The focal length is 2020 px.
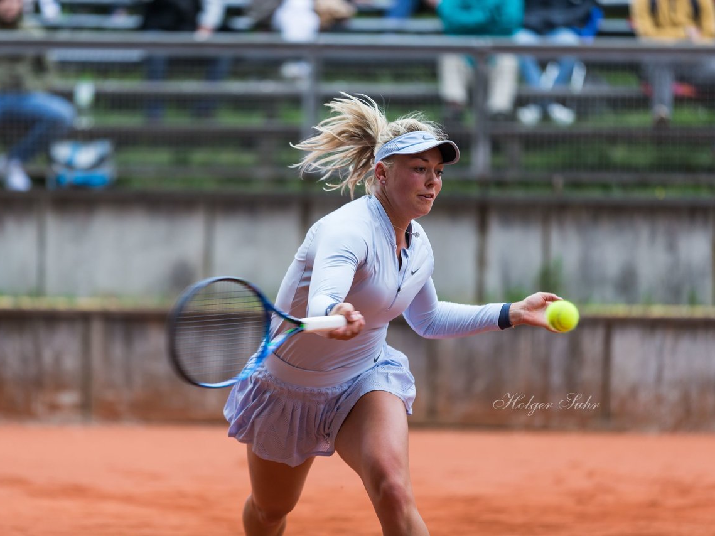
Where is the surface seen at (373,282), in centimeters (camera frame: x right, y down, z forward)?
(6, 5, 740)

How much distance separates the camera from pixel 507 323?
26.1 ft

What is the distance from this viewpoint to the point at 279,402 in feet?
26.4

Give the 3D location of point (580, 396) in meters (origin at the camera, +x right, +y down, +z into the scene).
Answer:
(1.85, 1.07, 16.84)

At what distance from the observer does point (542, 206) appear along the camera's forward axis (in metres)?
17.8

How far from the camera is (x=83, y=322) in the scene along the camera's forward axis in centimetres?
1706

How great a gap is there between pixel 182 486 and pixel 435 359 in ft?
14.7

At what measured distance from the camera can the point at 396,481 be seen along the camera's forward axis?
23.2ft

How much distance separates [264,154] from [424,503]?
21.9 feet

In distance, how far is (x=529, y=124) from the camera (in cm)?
1782

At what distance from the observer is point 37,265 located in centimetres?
1798

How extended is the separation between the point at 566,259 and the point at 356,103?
32.1 ft

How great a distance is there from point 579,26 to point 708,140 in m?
2.29

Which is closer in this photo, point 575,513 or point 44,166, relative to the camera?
point 575,513

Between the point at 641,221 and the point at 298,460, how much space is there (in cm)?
1035

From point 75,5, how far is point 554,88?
6665 mm

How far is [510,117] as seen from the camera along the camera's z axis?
58.6 ft

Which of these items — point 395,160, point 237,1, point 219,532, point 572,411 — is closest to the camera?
point 395,160

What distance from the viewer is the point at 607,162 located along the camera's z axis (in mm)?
17968

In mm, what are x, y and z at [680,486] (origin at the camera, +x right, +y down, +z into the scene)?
(2065, 1396, 12974)

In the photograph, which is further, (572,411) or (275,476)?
(572,411)

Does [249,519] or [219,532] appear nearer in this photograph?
[249,519]

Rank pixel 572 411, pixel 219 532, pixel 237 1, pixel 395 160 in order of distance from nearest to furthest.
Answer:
pixel 395 160 < pixel 219 532 < pixel 572 411 < pixel 237 1
